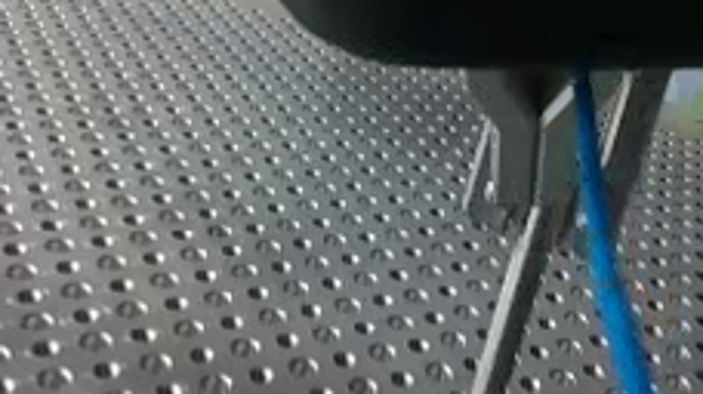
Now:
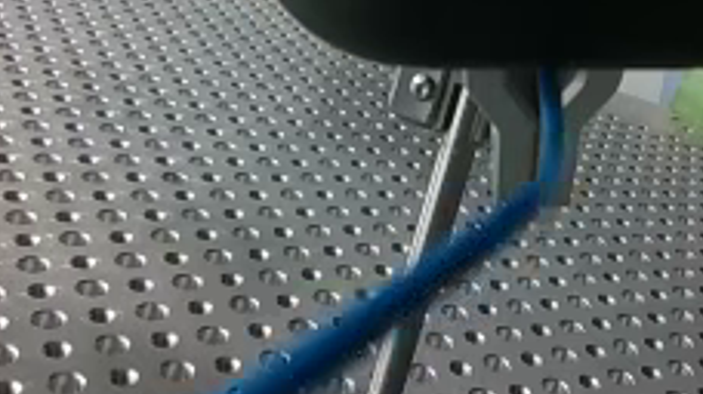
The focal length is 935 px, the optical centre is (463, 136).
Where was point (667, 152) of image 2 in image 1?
[694, 155]
